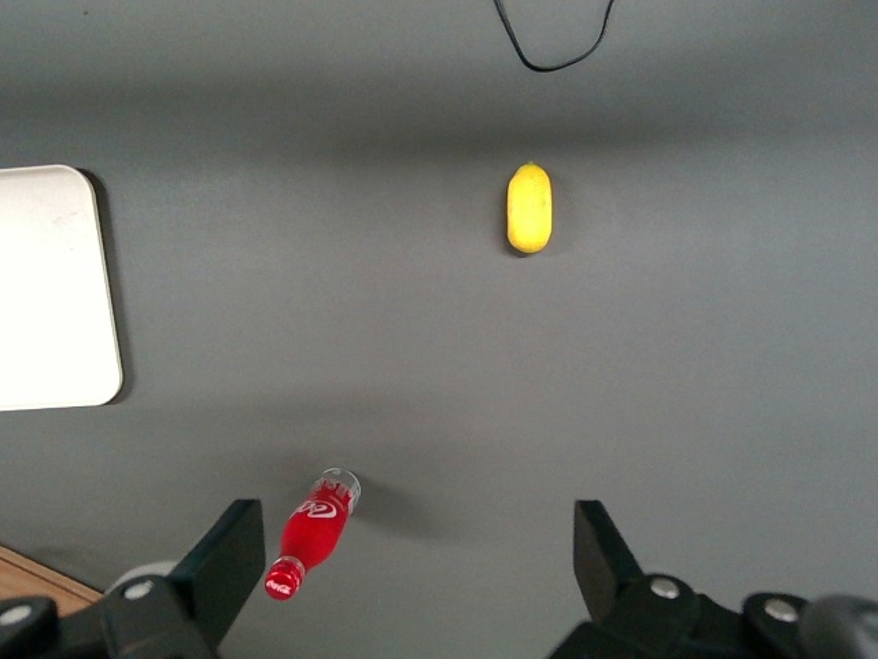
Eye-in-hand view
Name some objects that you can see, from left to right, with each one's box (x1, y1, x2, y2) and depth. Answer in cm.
red coca-cola bottle: [265, 468, 361, 600]; 48.5 cm
yellow oblong object: [508, 163, 553, 254]; 50.4 cm

